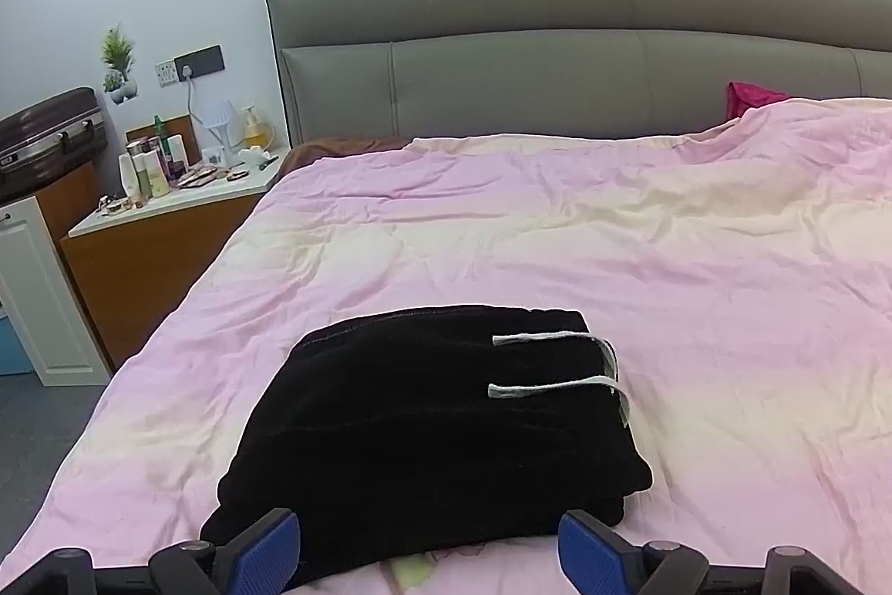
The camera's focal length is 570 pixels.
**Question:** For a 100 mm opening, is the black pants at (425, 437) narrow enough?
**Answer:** nope

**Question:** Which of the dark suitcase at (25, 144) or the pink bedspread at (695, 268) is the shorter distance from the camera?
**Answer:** pink bedspread

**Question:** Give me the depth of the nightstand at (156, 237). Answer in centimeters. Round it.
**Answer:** 145

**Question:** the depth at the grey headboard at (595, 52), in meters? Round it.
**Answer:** 1.23

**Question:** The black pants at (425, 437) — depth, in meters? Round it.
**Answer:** 0.45

